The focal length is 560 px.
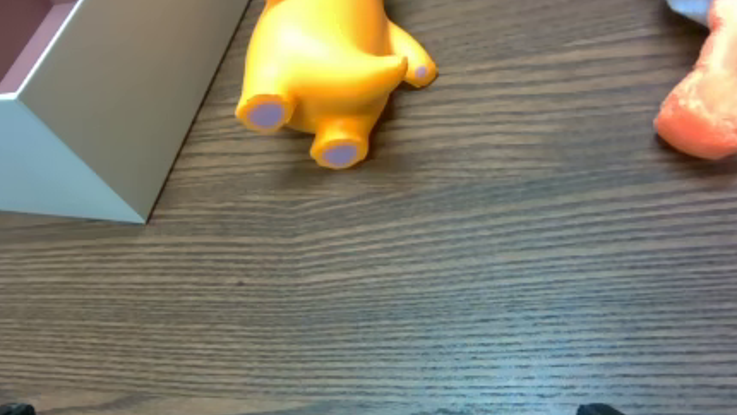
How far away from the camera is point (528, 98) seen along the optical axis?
9.97 inches

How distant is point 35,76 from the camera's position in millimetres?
197

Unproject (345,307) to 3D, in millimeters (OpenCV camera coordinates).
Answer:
(-9, 39, 216)

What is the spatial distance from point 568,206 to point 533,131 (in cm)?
3.9

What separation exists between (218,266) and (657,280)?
168 mm

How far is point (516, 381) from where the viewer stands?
0.19 metres

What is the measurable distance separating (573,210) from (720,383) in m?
0.07

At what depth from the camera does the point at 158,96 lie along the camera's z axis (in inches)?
10.41

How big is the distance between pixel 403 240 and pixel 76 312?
0.16m

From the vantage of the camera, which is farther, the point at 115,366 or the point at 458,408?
the point at 115,366

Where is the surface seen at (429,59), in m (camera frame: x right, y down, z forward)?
(0.027, -0.069, 0.268)

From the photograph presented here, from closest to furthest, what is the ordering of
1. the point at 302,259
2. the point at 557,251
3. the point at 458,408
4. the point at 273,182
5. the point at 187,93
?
the point at 458,408
the point at 557,251
the point at 302,259
the point at 273,182
the point at 187,93

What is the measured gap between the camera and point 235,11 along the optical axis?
0.33 m

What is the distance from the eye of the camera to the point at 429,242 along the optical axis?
225 mm

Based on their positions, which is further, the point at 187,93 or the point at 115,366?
the point at 187,93

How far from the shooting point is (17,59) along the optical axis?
0.38 meters

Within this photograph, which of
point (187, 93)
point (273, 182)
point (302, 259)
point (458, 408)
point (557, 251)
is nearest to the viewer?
point (458, 408)

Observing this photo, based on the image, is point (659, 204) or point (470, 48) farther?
point (470, 48)

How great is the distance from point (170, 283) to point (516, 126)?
166 millimetres

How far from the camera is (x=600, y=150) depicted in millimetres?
231

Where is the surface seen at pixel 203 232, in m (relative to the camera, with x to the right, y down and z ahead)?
(-0.078, 0.012, 0.254)

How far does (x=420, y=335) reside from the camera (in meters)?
0.20

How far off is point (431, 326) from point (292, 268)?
0.208 ft
